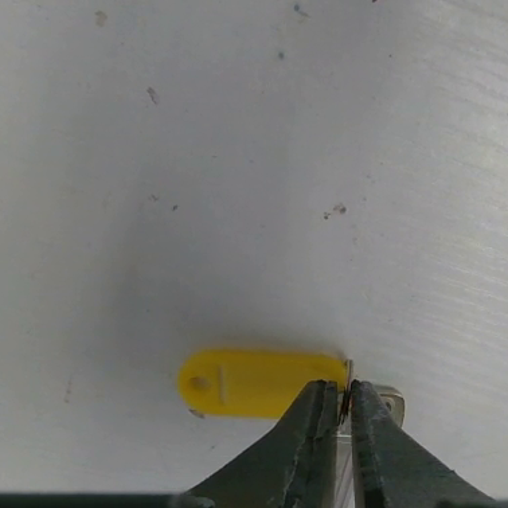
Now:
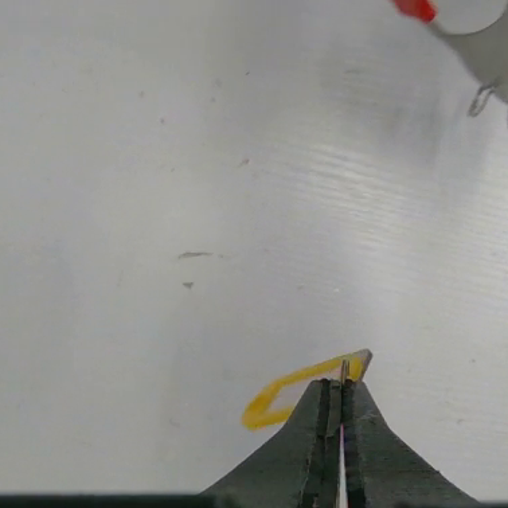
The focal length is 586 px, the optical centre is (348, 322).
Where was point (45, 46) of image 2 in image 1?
out of view
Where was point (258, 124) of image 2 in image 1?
[371, 142]
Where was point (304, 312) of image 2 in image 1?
hidden
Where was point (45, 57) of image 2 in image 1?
out of view
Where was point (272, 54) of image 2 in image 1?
out of view
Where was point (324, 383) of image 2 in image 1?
on the gripper
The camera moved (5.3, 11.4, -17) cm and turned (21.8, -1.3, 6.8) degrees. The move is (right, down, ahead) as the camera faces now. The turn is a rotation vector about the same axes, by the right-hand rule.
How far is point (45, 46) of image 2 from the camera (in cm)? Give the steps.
Match in image 1: out of view, so can't triangulate
Depth by eye ≈ 29.4 cm
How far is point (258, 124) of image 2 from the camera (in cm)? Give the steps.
Match in image 1: (371, 142)
Lens distortion: small
With the camera's turn undone = (371, 142) rotated by (-21.8, 1.3, -6.8) degrees = (376, 368)
Disparity in y = 368 - 124 = 244 px
Pixels from centre = 368 - 322 = 46 px
Depth = (focal length * move down - pixels from centre * move ahead) / disparity = (586 * 11.4 - 46 * (-17)) / 244 = (6680.4 - (-782)) / 244 = 7462.4 / 244 = 30.6 cm
